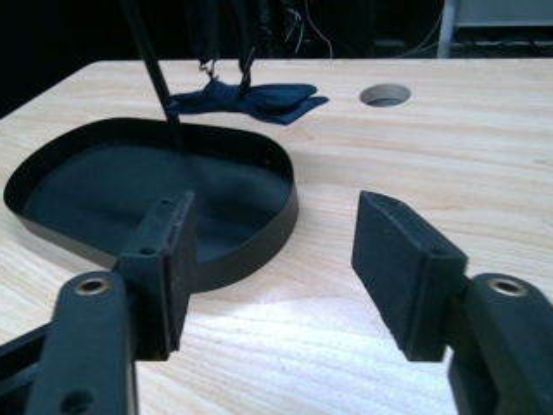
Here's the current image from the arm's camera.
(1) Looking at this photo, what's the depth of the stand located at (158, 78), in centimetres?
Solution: 31.3
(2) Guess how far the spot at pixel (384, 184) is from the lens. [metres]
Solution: 0.296
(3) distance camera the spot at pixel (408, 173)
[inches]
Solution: 11.8
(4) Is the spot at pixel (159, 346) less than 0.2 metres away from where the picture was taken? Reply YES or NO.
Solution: YES.
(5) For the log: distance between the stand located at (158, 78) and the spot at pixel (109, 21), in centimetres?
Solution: 131.2
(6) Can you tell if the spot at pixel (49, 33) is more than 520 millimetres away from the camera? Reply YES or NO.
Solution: YES.
